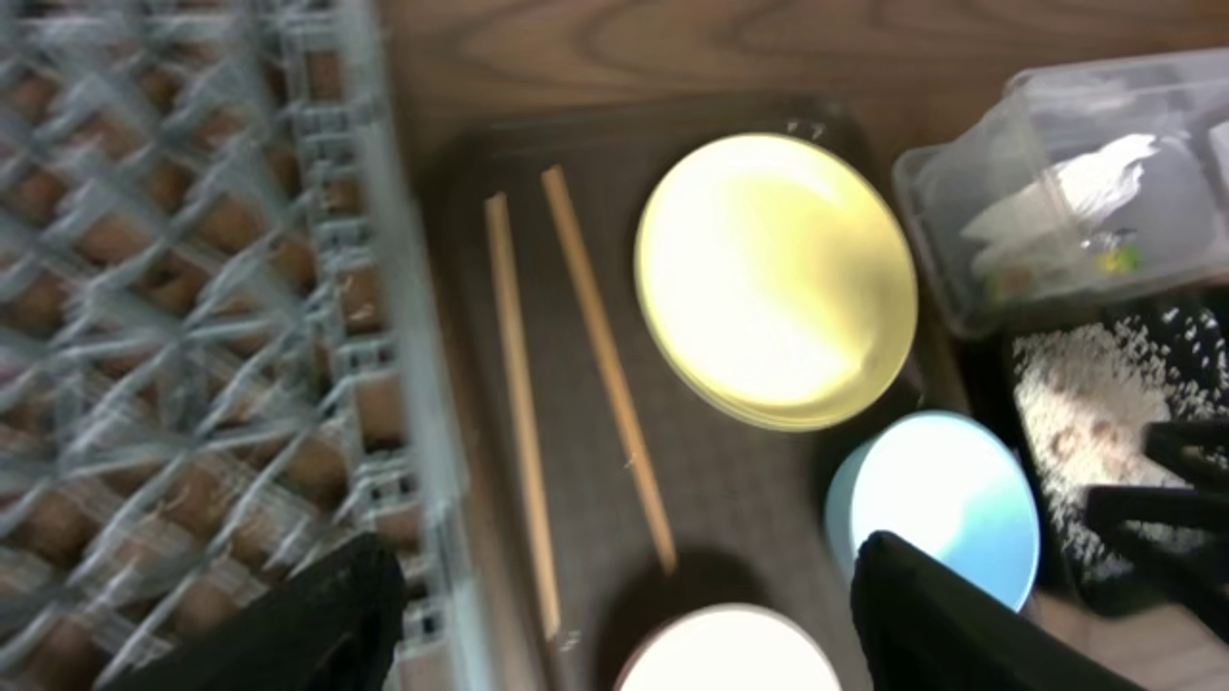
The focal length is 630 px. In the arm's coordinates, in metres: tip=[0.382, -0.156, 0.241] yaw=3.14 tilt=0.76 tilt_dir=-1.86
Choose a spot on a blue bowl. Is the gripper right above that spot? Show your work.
Blue bowl: pixel (932, 486)
Spot straight below the gripper: (494, 531)
Offset right in the image ≈ 0.264 m
Offset up in the image ≈ 0.026 m
Image right, in the arm's axes = (cos(yaw), sin(yaw)) = (cos(3.14), sin(3.14)) = (-1.000, 0.002)
Image up, in the arm's axes = (-sin(yaw), cos(yaw)) = (-0.002, -1.000)
Move = offset right × image right + offset up × image up = 0.264 × (-1.000, 0.002) + 0.026 × (-0.002, -1.000) = (-0.264, -0.025) m
Target = tip + move = (0.382, -0.156) + (-0.264, -0.025) = (0.118, -0.181) m
Distance to move = √((-0.264)² + (-0.025)²) = 0.265 m
Lined up (within 0.02 m)? 0.265 ≥ 0.02, so no
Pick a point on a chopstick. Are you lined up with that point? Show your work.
Chopstick: pixel (552, 179)
Spot straight below the gripper: (494, 531)
Offset right in the image ≈ 0.021 m
Offset up in the image ≈ 0.200 m
Image right, in the arm's axes = (cos(yaw), sin(yaw)) = (cos(3.14), sin(3.14)) = (-1.000, 0.002)
Image up, in the arm's axes = (-sin(yaw), cos(yaw)) = (-0.002, -1.000)
Move = offset right × image right + offset up × image up = 0.021 × (-1.000, 0.002) + 0.200 × (-0.002, -1.000) = (-0.021, -0.200) m
Target = tip + move = (0.382, -0.156) + (-0.021, -0.200) = (0.361, -0.356) m
Distance to move = √((-0.021)² + (-0.200)²) = 0.201 m
Lined up (within 0.02 m)? 0.201 ≥ 0.02, so no
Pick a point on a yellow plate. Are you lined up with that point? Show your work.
Yellow plate: pixel (774, 265)
Spot straight below the gripper: (494, 531)
Offset right in the image ≈ 0.165 m
Offset up in the image ≈ 0.161 m
Image right, in the arm's axes = (cos(yaw), sin(yaw)) = (cos(3.14), sin(3.14)) = (-1.000, 0.002)
Image up, in the arm's axes = (-sin(yaw), cos(yaw)) = (-0.002, -1.000)
Move = offset right × image right + offset up × image up = 0.165 × (-1.000, 0.002) + 0.161 × (-0.002, -1.000) = (-0.165, -0.161) m
Target = tip + move = (0.382, -0.156) + (-0.165, -0.161) = (0.217, -0.317) m
Distance to move = √((-0.165)² + (-0.161)²) = 0.231 m
Lined up (within 0.02 m)? 0.231 ≥ 0.02, so no
